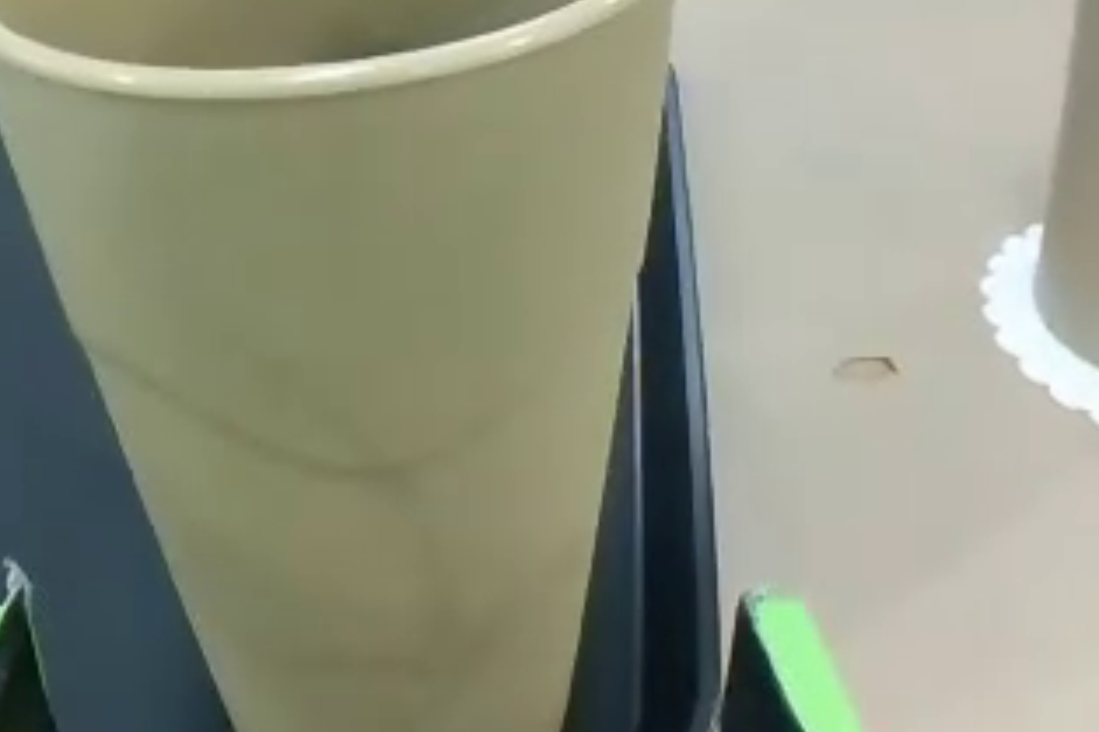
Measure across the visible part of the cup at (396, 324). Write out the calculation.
Physical span ≈ 7.0 cm
Endpoints: (60, 294), (625, 345)
Span in the image = √((625 - 60)² + (345 - 294)²) = 567 px
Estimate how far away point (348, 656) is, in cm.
17.9
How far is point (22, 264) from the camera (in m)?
0.369
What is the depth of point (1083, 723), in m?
0.215
